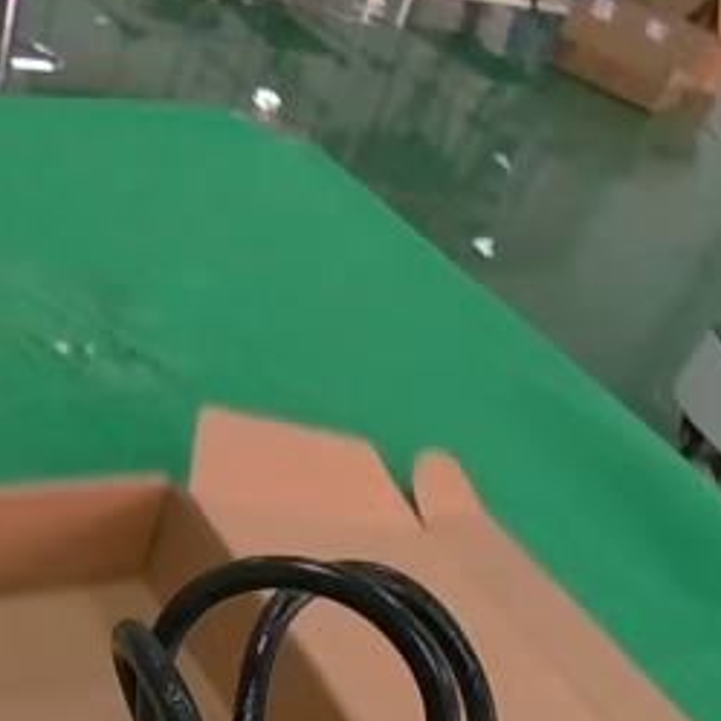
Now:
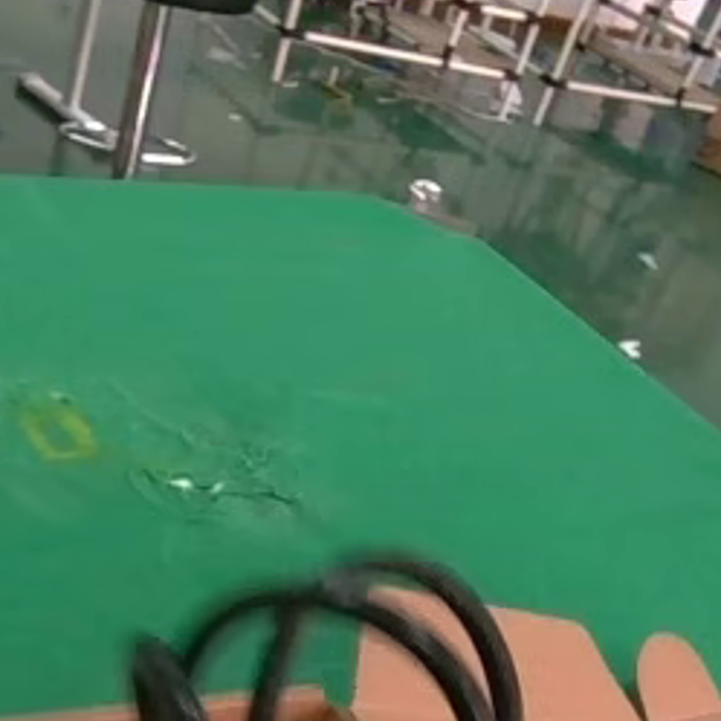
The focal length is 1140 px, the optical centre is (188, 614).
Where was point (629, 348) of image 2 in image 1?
[483, 246]
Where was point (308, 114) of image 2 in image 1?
[175, 15]
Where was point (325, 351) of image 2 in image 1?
[178, 242]
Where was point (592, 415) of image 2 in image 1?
[398, 292]
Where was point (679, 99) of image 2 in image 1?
[534, 1]
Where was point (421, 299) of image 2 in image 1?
[259, 197]
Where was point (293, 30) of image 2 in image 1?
out of view
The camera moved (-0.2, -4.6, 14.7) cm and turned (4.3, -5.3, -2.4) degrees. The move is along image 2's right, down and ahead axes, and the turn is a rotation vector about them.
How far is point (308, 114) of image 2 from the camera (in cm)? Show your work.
In image 1: (175, 15)
Lens distortion: small
With the camera's turn undone = (175, 15) rotated by (-4.3, 5.3, 2.4) degrees = (302, 120)
Shift in x = 302 - 308 = -6 px, too small to triangulate
Depth by eye: about 389.8 cm
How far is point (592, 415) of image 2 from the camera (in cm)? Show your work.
In image 1: (398, 292)
Lens distortion: small
With the camera's turn undone = (398, 292) rotated by (-4.3, 5.3, 2.4) degrees = (516, 388)
Shift in x = 516 - 592 = -76 px
Pixels from centre = 516 - 188 = 328 px
Depth = (focal length * move right - pixels from centre * move ahead) / shift = (1140 * (-0.2) - 328 * 14.7) / (-76) = (-228 - 4821.6) / (-76) = -5049.6 / (-76) = 66.4 cm
